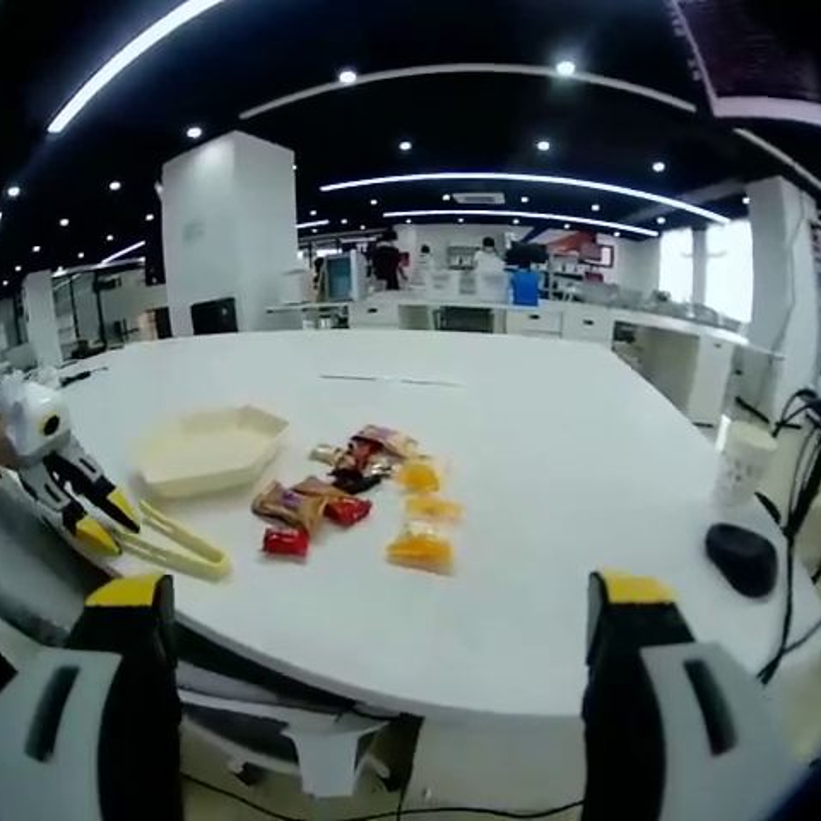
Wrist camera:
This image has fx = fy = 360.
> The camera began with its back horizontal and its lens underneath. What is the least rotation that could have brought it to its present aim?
68 degrees
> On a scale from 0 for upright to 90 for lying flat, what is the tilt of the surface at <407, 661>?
90 degrees
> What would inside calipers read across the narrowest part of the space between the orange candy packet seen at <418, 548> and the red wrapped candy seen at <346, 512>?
0.05 metres
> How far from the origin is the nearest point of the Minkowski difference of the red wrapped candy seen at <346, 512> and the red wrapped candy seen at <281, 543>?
0.03 metres
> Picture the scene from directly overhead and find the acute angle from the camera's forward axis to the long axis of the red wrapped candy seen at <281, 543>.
87 degrees
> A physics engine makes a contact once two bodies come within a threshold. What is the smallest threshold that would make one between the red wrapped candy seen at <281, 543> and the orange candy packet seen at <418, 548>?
0.06 metres
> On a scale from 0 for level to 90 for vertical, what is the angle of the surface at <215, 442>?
2 degrees
